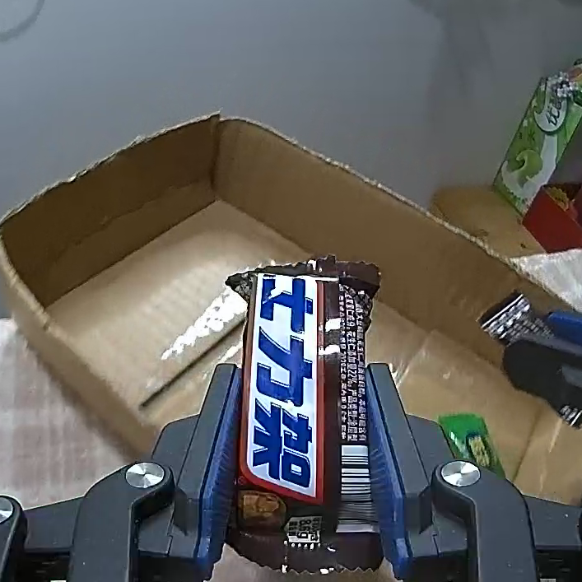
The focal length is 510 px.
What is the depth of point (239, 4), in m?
0.542
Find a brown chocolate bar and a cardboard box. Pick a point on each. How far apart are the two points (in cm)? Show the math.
Brown chocolate bar: at (300, 486), depth ≈ 9.5 cm
Cardboard box: at (117, 263), depth ≈ 26.7 cm
Gap in the image plane ≈ 11.0 cm
Depth gap = 26.7 − 9.5 = 17.2 cm
Distance = √(gap in the image plane² + depth gap²) = √(11.0² + 17.2²) = 20.4 cm
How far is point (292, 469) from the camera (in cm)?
9.7
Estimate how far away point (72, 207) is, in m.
0.230
